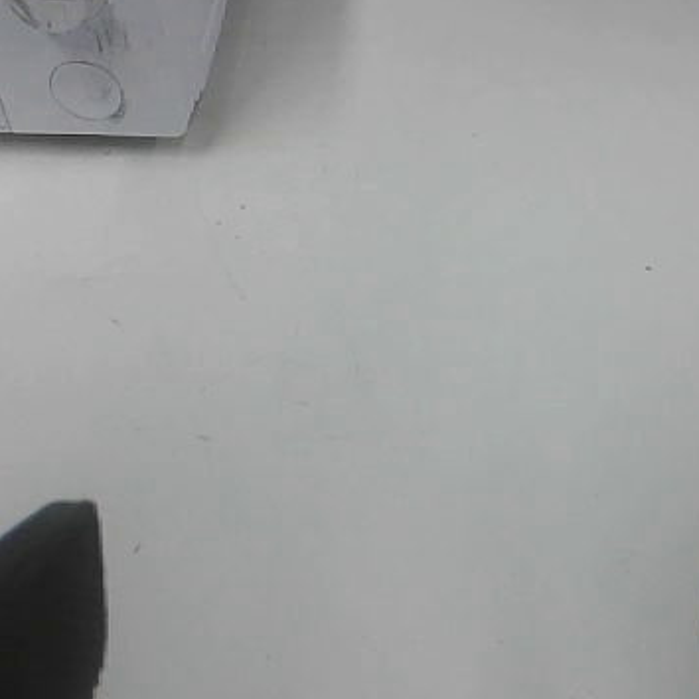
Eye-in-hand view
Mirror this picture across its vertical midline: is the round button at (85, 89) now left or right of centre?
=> right
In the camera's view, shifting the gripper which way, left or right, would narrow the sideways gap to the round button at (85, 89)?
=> left
